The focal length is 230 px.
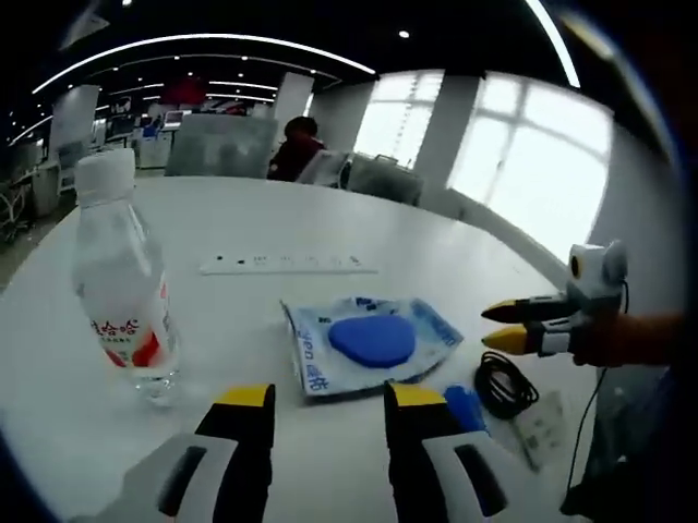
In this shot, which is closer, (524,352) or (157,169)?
(524,352)

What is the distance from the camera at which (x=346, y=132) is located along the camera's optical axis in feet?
14.921

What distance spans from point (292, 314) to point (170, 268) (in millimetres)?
193

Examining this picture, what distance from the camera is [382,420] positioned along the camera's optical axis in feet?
0.583

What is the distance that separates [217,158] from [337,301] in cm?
85.7

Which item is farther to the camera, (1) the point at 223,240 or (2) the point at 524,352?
(1) the point at 223,240

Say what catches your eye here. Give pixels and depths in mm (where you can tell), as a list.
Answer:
- long white power strip (288, 262): 354 mm
- water bottle (119, 283)
- round white table (436, 245): 633 mm

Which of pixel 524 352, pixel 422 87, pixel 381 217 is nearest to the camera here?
pixel 524 352

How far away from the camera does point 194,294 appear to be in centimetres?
24.0

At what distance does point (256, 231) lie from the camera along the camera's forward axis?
1.349 ft

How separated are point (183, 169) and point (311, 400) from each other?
100.3cm

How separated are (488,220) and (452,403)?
8.400 feet

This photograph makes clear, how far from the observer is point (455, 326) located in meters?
0.323

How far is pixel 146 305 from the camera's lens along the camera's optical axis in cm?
8.9

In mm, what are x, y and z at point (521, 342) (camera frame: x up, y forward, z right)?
(-65, 165, 177)

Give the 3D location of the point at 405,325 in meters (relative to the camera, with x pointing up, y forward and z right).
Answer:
(-0.063, 0.280, 0.083)

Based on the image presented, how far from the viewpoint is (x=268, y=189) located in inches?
26.31

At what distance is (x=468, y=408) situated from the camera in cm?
14.7
